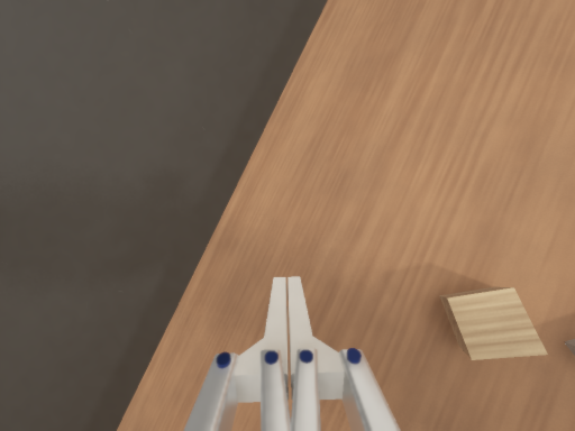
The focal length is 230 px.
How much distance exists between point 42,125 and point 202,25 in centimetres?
31.5

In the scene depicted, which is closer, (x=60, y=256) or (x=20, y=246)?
(x=20, y=246)

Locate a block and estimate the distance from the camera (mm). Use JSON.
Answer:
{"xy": [492, 323], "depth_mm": 118}

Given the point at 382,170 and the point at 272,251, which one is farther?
the point at 272,251

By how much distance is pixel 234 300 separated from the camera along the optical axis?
222 mm

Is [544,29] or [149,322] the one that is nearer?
[544,29]

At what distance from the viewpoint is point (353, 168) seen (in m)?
0.204

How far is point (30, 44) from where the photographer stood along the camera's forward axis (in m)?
0.286

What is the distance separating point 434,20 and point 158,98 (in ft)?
1.385

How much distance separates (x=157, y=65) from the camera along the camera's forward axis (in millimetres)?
401

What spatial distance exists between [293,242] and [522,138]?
0.180m

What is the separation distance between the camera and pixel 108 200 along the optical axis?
0.412 m

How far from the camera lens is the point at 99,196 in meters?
0.399

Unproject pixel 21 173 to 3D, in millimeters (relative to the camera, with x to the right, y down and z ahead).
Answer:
(-363, -58, 317)

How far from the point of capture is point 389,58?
0.710 ft

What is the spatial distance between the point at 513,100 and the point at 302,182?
0.541 feet

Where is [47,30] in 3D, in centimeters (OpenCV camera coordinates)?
(-30.2, -23.3, 29.3)

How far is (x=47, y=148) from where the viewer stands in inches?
12.96
